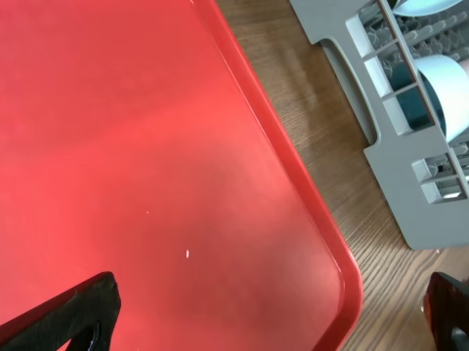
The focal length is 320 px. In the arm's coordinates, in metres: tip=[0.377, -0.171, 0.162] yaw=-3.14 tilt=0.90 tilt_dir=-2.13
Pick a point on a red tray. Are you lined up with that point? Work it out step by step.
Red tray: pixel (136, 178)
Going straight down, the gripper lands at: (142, 272)
Gap right in the image ≈ -0.013 m
Gap up in the image ≈ 0.070 m
Image right, in the arm's axes = (cos(yaw), sin(yaw)) = (cos(-3.14), sin(-3.14)) = (-1.000, -0.002)
Image up, in the arm's axes = (-sin(yaw), cos(yaw)) = (0.002, -1.000)
Move = gap right · image right + gap up · image up = -0.013 · (-1.000, -0.002) + 0.070 · (0.002, -1.000) = (0.013, -0.070) m
Goal = tip + move = (0.377, -0.171) + (0.013, -0.070) = (0.390, -0.241) m
Distance to move = √(0.013² + (-0.070)²) = 0.071 m
Lined up (within 0.02 m)? 0.071 ≥ 0.02, so no
